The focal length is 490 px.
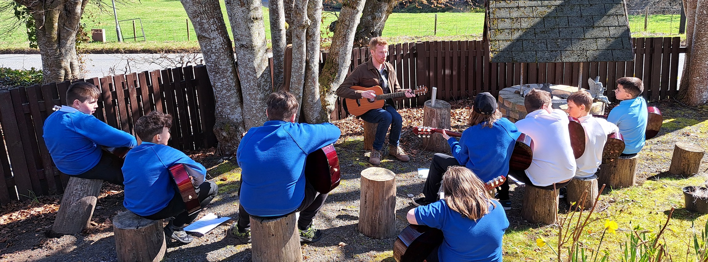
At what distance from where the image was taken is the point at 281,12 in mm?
6746

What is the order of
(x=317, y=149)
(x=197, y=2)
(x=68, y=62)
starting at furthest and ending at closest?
(x=68, y=62) > (x=197, y=2) > (x=317, y=149)

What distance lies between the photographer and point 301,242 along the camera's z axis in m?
4.59

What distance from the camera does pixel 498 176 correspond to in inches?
176

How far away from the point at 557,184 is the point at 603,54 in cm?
323

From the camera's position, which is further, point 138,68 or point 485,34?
point 138,68

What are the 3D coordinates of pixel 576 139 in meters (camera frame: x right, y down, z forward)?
(2.21, 0.08, 4.82)

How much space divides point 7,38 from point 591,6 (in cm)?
2560

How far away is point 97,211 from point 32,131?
3.99ft

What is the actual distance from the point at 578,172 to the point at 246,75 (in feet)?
13.8

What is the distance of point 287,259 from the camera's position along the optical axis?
4.09 meters

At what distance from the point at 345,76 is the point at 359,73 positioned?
1.52 m

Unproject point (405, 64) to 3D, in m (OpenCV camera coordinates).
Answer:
(0.99, -1.26, 9.30)

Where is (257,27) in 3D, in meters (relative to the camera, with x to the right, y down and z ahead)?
(-1.26, -1.35, 6.31)

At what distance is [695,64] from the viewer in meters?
8.87

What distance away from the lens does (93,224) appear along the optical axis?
5.02m

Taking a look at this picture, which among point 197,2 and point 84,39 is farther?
point 84,39

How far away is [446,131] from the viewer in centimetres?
505

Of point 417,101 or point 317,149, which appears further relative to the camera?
point 417,101

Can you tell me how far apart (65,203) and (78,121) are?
859mm

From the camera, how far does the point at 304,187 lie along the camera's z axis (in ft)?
13.4

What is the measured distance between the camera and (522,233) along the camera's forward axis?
15.6ft

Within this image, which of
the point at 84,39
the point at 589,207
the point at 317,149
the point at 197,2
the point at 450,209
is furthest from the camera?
the point at 84,39
